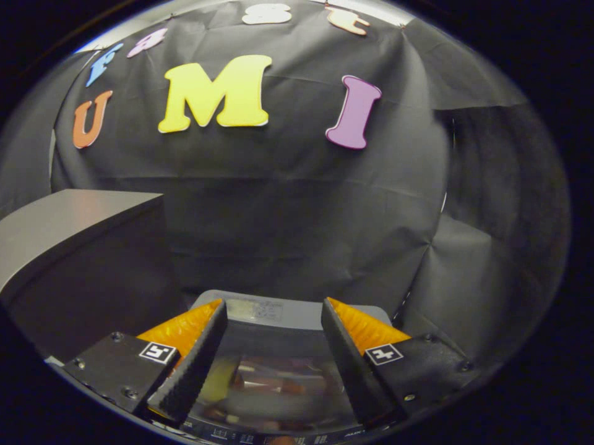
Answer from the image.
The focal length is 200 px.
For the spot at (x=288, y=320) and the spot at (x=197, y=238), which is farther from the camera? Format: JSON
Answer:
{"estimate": "spot at (x=197, y=238)"}
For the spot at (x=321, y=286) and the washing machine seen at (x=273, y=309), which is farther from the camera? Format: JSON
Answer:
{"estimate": "spot at (x=321, y=286)"}
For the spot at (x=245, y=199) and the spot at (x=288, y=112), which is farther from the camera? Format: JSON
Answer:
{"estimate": "spot at (x=245, y=199)"}
